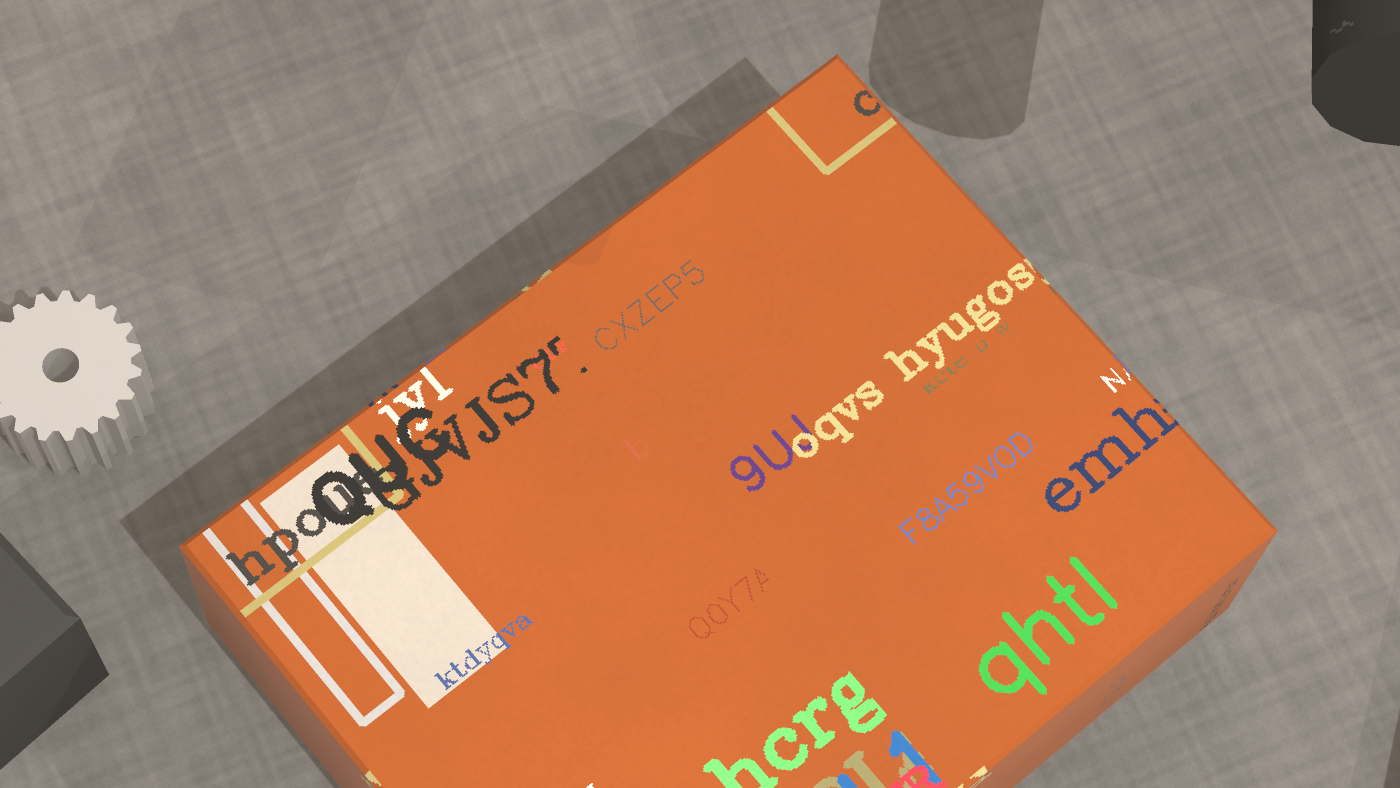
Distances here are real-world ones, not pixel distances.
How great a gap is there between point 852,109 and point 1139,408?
2.38 inches

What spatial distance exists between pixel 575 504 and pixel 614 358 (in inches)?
0.88

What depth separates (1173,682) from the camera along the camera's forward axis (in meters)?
0.490

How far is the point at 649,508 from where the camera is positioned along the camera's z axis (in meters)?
0.455

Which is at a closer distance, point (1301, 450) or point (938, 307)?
point (938, 307)

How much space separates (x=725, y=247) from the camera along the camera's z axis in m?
0.469

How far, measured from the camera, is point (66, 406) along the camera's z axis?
0.483 meters

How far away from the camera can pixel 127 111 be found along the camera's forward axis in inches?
20.36

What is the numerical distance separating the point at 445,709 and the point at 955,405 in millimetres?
83

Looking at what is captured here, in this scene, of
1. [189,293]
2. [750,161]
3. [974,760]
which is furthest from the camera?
[189,293]

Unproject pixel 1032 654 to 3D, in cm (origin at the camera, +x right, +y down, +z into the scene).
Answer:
(4.5, 3.6, 45.0)

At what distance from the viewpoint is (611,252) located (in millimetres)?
468

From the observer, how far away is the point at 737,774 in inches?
17.43

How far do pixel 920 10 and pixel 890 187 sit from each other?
63 mm

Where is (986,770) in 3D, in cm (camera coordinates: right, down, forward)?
(3.9, 5.1, 44.5)

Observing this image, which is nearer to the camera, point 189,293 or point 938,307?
point 938,307

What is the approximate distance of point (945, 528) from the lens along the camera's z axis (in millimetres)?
456
